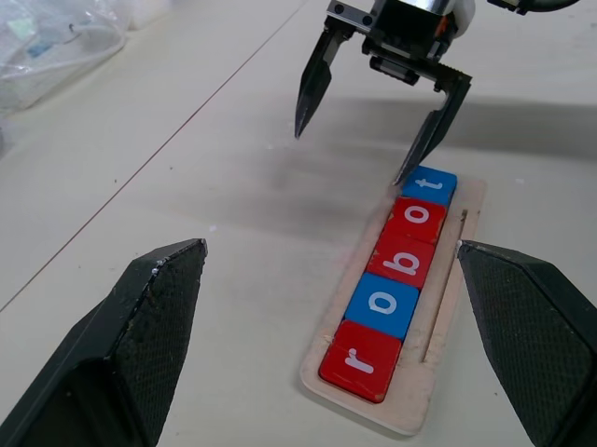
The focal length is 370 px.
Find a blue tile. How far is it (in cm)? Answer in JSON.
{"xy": [382, 304], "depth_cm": 18.7}
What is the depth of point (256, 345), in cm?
18.1
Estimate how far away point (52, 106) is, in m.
0.371
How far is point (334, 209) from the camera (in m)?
0.234
